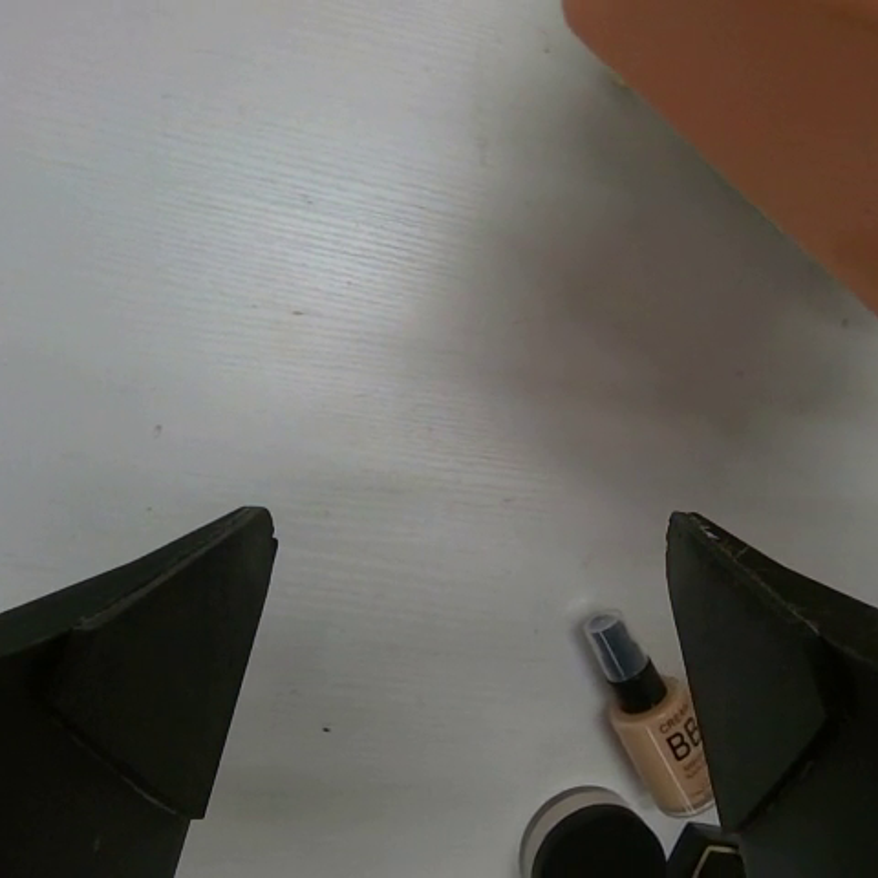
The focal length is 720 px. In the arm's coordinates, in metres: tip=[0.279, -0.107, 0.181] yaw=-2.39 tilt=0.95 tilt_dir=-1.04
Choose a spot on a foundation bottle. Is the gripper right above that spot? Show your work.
Foundation bottle: pixel (652, 732)
Where the gripper would land: (367, 495)
Gap right in the picture ~ 0.120 m
Gap up in the picture ~ -0.103 m
Picture right, in the arm's axes = (cos(yaw), sin(yaw)) = (cos(-2.39), sin(-2.39)) = (-0.731, -0.683)
Picture up, in the arm's axes = (-sin(yaw), cos(yaw)) = (0.683, -0.731)
Move = gap right * picture right + gap up * picture up = 0.120 * (-0.731, -0.683) + (-0.103) * (0.683, -0.731) = (-0.158, -0.007) m
New position = tip + move = (0.279, -0.107) + (-0.158, -0.007) = (0.121, -0.114) m
Distance to move = sqrt((-0.158)**2 + (-0.007)**2) = 0.158 m
Lined up (within 0.02 m)? 0.158 >= 0.02, so no
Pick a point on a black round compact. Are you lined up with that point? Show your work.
Black round compact: pixel (593, 842)
Where the gripper would land: (367, 495)
Gap right in the picture ~ 0.096 m
Gap up in the picture ~ -0.152 m
Picture right, in the arm's axes = (cos(yaw), sin(yaw)) = (cos(-2.39), sin(-2.39)) = (-0.731, -0.683)
Picture up, in the arm's axes = (-sin(yaw), cos(yaw)) = (0.683, -0.731)
Move = gap right * picture right + gap up * picture up = 0.096 * (-0.731, -0.683) + (-0.152) * (0.683, -0.731) = (-0.174, 0.046) m
New position = tip + move = (0.279, -0.107) + (-0.174, 0.046) = (0.105, -0.061) m
Distance to move = sqrt((-0.174)**2 + 0.046**2) = 0.180 m
Lined up (within 0.02 m)? 0.180 >= 0.02, so no
